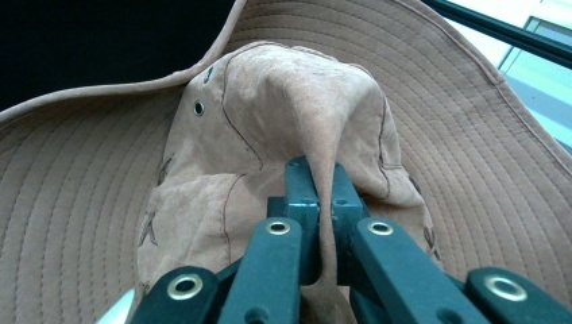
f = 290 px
### Need depth of point (569, 103) from the camera.
1134 millimetres

### Need depth of point (301, 213) from the camera.
82 millimetres

### Need depth of point (408, 258) from the camera.
61 millimetres

### Need depth of point (285, 258) from the camera.
61 millimetres

